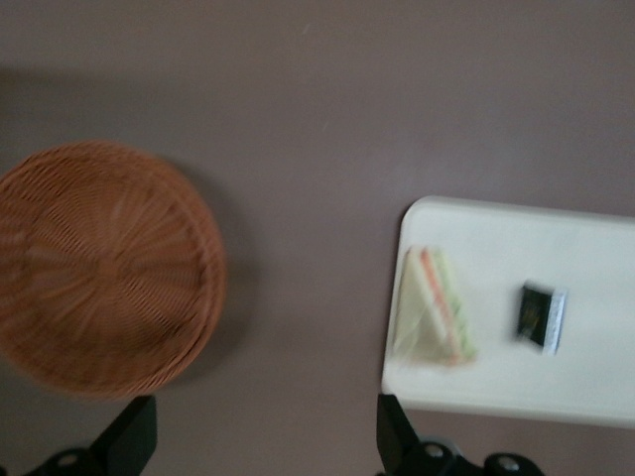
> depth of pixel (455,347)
Maybe 19.7 in.
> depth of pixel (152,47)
Maybe 18.5 in.
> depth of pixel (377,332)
Maybe 19.7 in.
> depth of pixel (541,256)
Maybe 19.6 in.
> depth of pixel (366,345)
Maybe 19.7 in.
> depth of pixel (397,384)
Maybe 19.8 in.
